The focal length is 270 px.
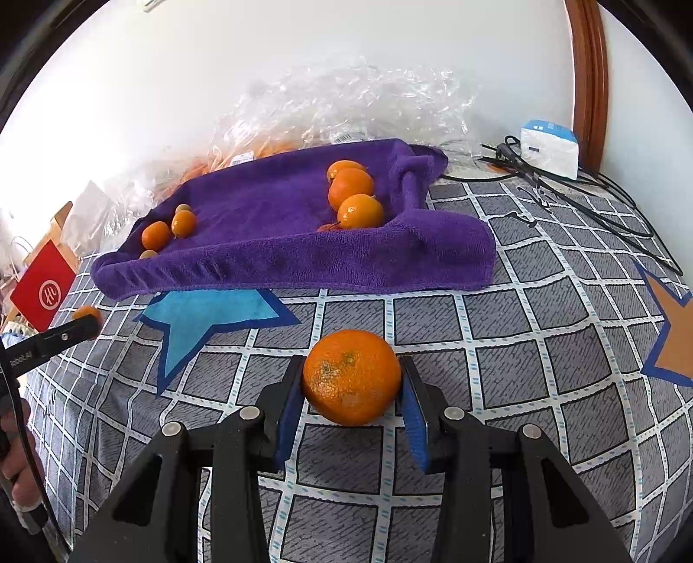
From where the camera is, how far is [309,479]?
9.6cm

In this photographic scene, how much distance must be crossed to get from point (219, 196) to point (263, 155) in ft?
0.306

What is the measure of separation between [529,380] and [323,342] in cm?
10.3

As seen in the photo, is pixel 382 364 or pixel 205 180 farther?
pixel 205 180

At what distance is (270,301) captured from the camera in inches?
7.03

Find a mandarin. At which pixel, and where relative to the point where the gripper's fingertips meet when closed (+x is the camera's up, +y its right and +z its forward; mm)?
(352, 376), offset (6, -1, -34)

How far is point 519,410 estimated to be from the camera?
99 millimetres

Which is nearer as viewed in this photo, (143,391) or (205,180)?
(143,391)

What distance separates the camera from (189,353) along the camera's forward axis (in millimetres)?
157

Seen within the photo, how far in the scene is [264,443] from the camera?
0.067 meters

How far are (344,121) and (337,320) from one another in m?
0.318

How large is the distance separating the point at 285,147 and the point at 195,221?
0.190m

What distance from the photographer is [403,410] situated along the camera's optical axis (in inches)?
3.87

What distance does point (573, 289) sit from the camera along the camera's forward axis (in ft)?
0.418

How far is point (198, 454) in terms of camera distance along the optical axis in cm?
6.1

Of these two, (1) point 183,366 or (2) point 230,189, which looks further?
(2) point 230,189

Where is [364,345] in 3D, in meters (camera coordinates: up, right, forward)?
(-0.020, 0.005, 0.103)

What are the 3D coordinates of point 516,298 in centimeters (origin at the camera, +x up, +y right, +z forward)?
(-0.3, 10.1, 14.2)
